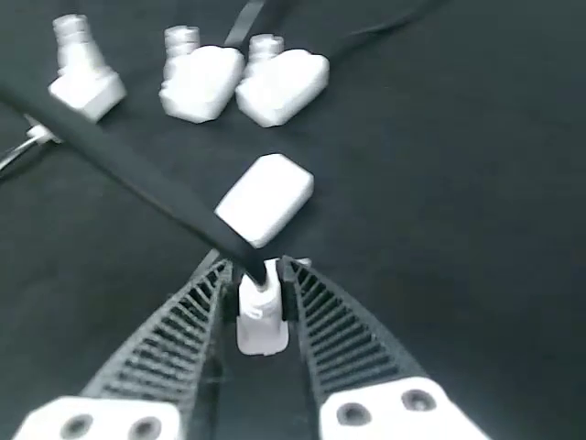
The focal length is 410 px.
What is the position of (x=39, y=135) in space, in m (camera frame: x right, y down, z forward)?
(-0.162, -0.051, 0.273)

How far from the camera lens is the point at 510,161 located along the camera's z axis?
24.8cm

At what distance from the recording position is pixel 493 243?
22.7 cm

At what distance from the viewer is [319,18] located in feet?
1.02

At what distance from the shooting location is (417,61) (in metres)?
0.29

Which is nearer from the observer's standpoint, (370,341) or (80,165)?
(370,341)

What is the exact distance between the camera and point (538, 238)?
8.91 inches

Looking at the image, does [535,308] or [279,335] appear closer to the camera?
[279,335]

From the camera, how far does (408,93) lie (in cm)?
27.5

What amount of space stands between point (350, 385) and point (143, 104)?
0.833 feet

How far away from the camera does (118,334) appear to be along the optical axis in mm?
218

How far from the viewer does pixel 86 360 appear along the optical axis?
0.21 meters

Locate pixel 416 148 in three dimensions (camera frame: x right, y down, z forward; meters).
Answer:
(0.079, -0.040, 0.256)

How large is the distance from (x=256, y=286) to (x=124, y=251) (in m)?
0.15

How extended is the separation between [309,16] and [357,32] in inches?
1.55

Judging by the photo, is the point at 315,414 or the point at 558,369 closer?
the point at 315,414

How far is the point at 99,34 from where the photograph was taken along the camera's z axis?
0.32 m

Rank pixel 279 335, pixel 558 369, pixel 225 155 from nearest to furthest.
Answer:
pixel 279 335 < pixel 558 369 < pixel 225 155

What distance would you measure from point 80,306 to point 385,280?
165 mm

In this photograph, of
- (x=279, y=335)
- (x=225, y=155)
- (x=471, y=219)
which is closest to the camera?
(x=279, y=335)

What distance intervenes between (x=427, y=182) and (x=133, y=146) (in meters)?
0.19

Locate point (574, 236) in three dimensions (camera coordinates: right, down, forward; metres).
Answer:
(0.155, 0.013, 0.226)

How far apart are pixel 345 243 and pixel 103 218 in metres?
0.14
